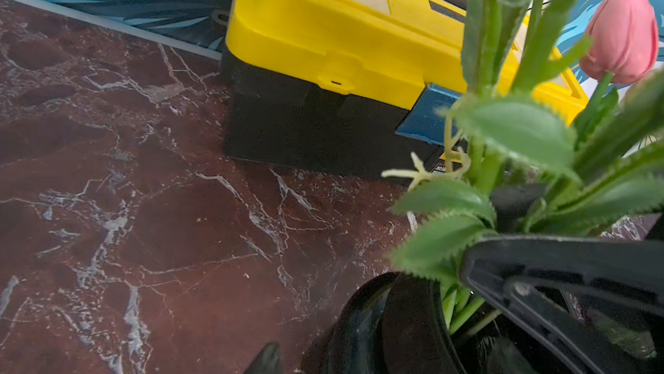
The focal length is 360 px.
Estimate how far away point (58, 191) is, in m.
0.267
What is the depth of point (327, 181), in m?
0.389
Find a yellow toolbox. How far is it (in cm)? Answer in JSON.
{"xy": [345, 19], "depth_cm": 24.7}
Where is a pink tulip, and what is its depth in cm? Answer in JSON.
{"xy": [623, 24], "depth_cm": 17.8}
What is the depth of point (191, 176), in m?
0.320
